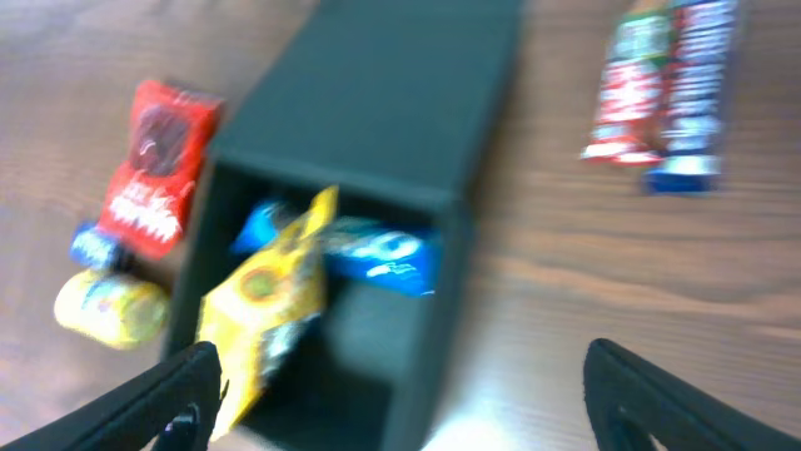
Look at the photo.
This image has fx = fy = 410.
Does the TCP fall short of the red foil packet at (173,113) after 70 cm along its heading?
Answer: No
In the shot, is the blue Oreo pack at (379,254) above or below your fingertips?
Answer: Above
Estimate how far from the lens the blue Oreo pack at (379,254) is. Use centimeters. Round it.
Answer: ~29 cm
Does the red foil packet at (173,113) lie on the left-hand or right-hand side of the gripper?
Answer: Left
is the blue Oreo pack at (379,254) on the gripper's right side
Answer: No
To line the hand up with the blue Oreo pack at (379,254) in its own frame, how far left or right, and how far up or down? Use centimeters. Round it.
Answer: Left by 1 cm and down by 7 cm
